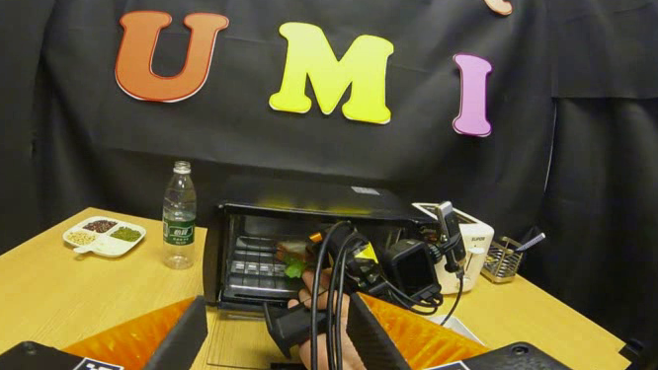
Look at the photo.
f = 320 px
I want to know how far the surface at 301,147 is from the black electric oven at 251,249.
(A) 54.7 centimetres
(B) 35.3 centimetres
(B) 35.3 centimetres
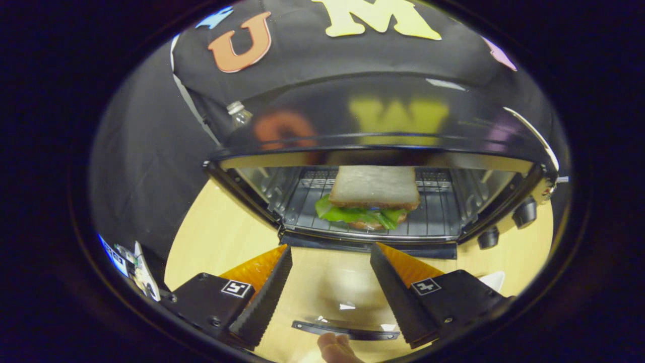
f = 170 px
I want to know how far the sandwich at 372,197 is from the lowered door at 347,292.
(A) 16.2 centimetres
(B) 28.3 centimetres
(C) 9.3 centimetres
(A) 16.2 centimetres
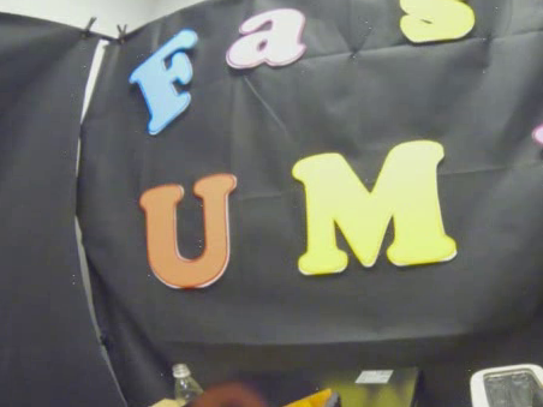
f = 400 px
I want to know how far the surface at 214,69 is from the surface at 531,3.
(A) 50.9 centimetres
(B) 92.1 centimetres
(B) 92.1 centimetres
